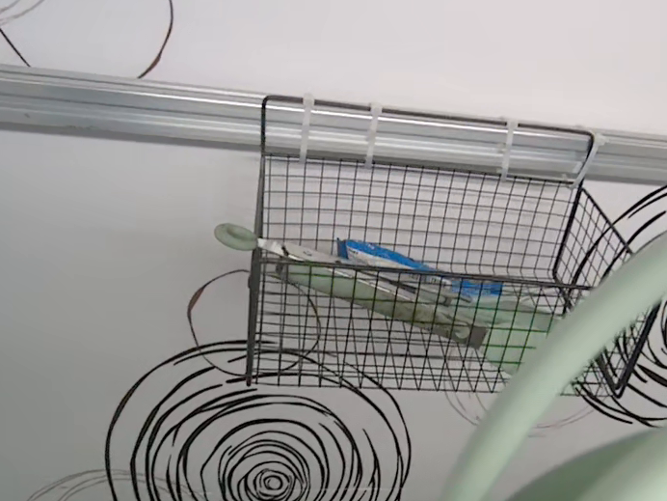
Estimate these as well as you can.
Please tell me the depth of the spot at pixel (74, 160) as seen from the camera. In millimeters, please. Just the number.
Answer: 552
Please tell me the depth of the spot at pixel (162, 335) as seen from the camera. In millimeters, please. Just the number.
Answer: 635
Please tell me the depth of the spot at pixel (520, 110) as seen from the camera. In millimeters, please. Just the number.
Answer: 525
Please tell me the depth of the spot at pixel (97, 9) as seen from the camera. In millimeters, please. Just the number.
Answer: 496
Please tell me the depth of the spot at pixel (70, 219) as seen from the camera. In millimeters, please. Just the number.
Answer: 576
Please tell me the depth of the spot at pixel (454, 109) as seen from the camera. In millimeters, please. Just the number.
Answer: 525
